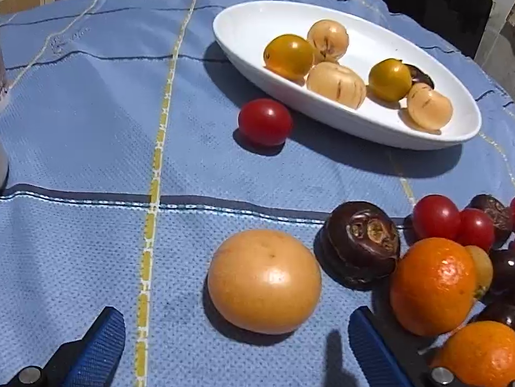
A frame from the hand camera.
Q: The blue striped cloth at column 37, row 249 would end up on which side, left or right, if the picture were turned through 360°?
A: Left
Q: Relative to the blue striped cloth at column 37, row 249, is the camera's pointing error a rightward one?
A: Yes
